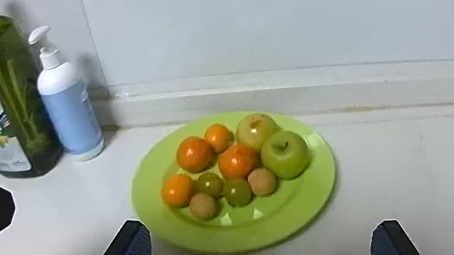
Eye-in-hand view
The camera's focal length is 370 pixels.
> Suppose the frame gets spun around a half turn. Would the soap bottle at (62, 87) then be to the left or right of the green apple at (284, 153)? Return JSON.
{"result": "right"}
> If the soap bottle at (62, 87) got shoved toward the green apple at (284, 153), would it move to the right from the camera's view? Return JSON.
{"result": "yes"}
